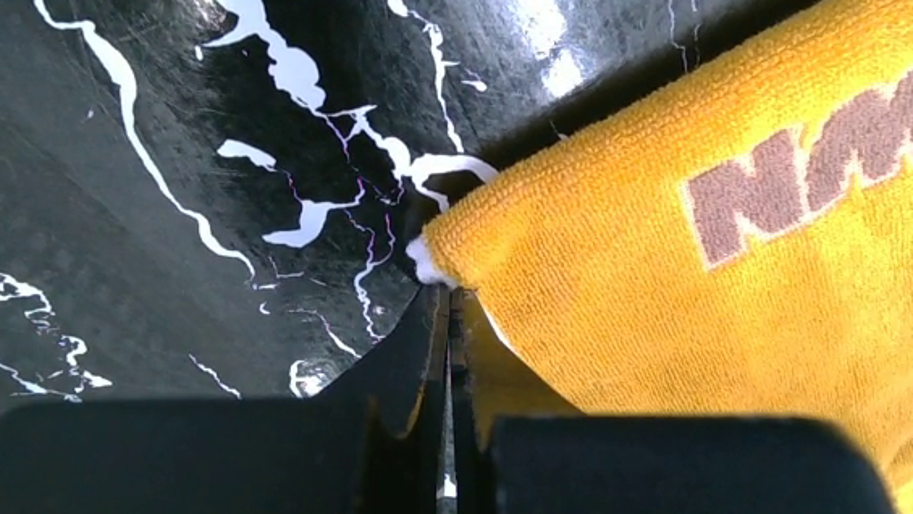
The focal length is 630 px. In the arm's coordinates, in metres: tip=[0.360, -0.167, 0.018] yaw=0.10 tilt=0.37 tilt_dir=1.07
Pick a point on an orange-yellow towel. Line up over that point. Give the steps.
Orange-yellow towel: pixel (750, 244)
Going straight down, the gripper lands at: (446, 281)
Offset right in the picture ≈ 0.073 m
Offset up in the picture ≈ 0.010 m
Picture right, in the arm's axes = (cos(yaw), sin(yaw)) = (cos(0.10), sin(0.10)) = (0.995, 0.100)
Picture up, in the arm's axes = (-sin(yaw), cos(yaw)) = (-0.100, 0.995)
Move = offset right * picture right + offset up * picture up = 0.073 * (0.995, 0.100) + 0.010 * (-0.100, 0.995) = (0.072, 0.017) m
Goal = tip + move = (0.360, -0.167) + (0.072, 0.017) = (0.432, -0.150) m
Distance to move = sqrt(0.072^2 + 0.017^2) = 0.074 m
Already lined up (within 0.02 m)? 0.074 >= 0.02, so no
